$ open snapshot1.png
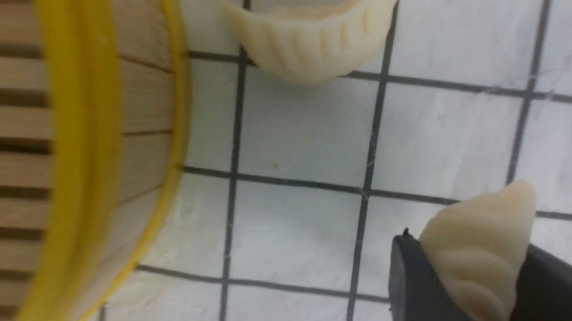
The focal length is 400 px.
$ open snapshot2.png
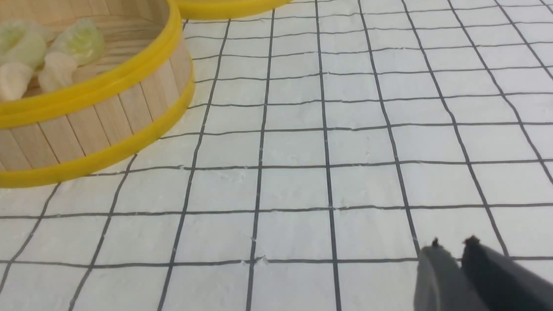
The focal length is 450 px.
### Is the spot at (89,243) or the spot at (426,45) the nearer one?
spot at (89,243)

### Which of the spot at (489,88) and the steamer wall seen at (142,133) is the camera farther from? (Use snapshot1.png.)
spot at (489,88)

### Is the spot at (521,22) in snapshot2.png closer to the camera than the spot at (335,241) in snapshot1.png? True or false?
False.

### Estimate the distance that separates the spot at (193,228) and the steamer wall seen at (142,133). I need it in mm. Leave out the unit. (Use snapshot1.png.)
52

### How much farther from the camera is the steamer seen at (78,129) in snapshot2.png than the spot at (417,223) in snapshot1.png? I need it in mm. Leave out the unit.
157

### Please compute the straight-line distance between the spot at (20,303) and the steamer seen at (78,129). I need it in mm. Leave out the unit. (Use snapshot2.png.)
116

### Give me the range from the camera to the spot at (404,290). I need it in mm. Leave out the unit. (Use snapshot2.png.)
240

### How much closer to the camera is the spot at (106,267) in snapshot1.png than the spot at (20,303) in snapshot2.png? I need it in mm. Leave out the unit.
136

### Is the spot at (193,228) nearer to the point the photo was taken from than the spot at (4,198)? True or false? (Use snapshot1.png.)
False.

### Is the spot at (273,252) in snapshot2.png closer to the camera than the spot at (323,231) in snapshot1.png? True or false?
False.

